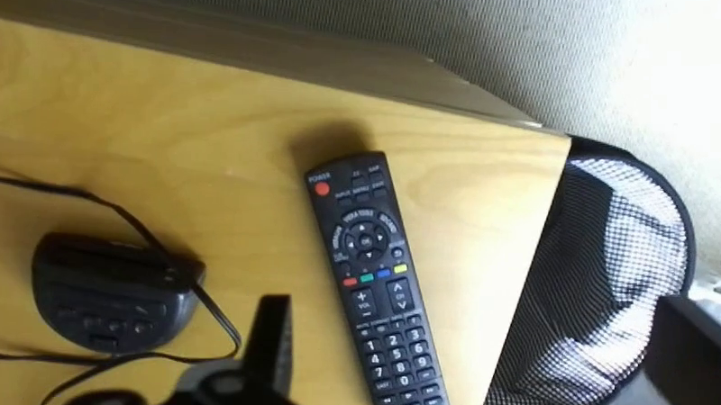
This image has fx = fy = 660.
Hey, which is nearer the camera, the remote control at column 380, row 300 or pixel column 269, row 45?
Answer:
The remote control at column 380, row 300.
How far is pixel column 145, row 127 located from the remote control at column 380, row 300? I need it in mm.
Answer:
Around 178 mm.
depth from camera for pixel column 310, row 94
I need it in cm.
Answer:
Around 39.7 cm.
